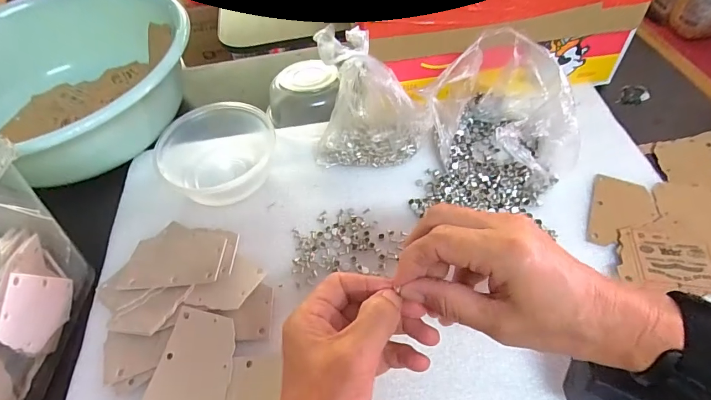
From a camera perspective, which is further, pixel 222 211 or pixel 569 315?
pixel 222 211

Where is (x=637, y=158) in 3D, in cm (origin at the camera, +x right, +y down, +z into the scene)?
(27.5, -4.0, 39.5)

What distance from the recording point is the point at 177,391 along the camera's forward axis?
286mm

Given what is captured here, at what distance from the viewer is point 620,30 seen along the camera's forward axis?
421mm

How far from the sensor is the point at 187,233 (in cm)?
35.7

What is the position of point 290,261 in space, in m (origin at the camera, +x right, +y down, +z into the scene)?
(-0.056, 0.053, 0.348)

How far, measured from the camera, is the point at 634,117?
0.440m

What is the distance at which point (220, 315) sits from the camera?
0.311m

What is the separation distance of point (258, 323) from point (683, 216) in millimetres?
370

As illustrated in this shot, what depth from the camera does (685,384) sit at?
0.204 meters

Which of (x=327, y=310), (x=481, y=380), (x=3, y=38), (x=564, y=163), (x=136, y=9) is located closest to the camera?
(x=327, y=310)

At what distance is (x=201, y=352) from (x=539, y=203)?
0.309m

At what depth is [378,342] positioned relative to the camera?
0.222m

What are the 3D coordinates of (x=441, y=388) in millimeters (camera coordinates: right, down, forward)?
(60, 132, 283)

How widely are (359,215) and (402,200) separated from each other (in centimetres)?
4.4

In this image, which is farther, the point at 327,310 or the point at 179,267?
the point at 179,267

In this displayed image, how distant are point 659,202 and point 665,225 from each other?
2.7cm

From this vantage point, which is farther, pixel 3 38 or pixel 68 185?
pixel 3 38

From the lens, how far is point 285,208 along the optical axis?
0.385 m

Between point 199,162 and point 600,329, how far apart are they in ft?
1.191

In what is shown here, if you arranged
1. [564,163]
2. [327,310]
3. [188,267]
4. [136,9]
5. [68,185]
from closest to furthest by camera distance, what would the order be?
[327,310] < [188,267] < [564,163] < [68,185] < [136,9]

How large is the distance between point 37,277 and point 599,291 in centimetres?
36.9

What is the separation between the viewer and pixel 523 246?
213 millimetres
